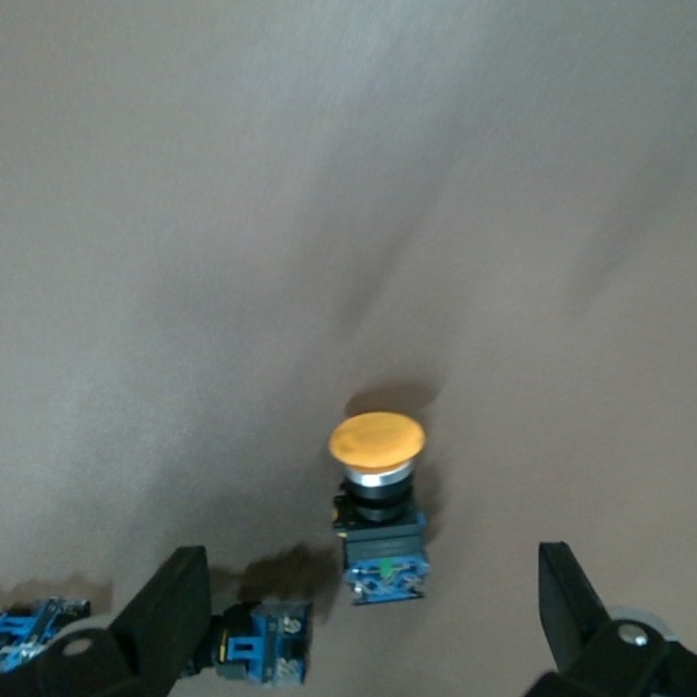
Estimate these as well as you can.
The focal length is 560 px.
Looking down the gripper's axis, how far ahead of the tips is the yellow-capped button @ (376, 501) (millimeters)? 69 millimeters.
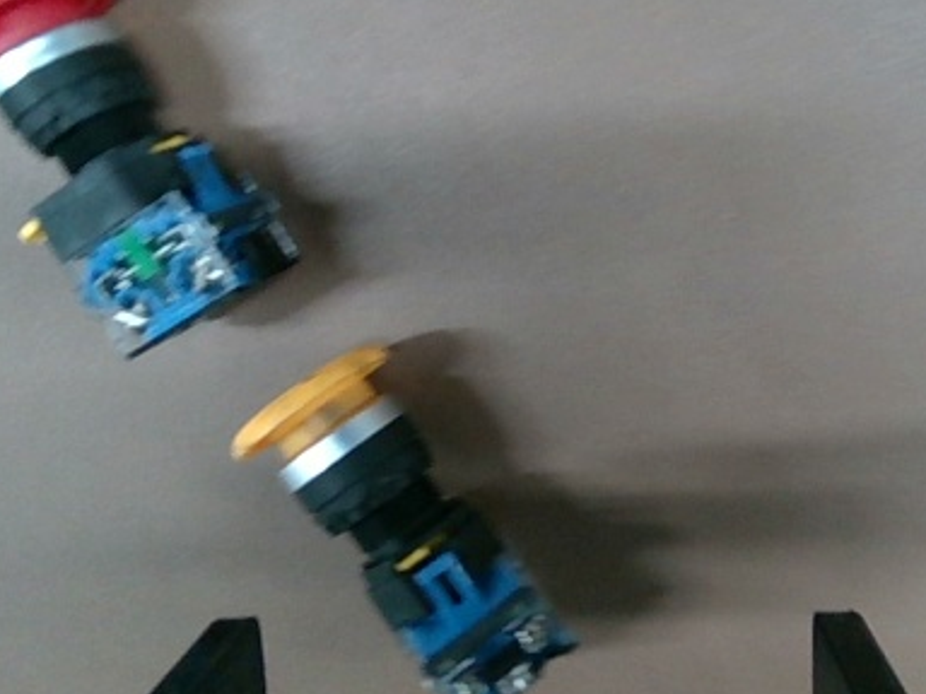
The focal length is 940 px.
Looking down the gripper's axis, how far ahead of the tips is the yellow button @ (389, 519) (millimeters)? 30 millimeters.
